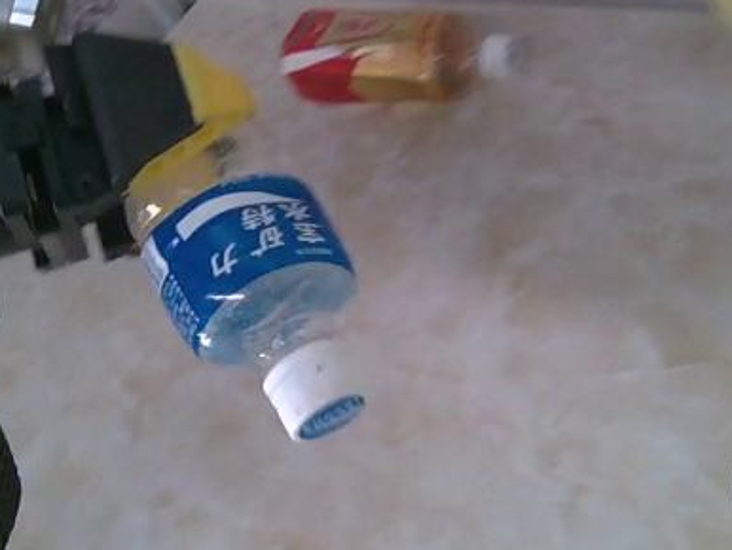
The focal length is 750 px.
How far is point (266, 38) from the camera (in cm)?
72.6
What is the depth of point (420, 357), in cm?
43.1
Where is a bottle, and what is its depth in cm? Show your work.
Pixel: (344, 57)
Edges: (283, 56), (528, 56)
Size in the image = 528 - 283 = 245 px
True size: about 18.6 cm
Depth = focal length * true size / size in the image = 750 * 18.6 / 245 = 56.9 cm
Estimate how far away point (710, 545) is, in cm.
31.6
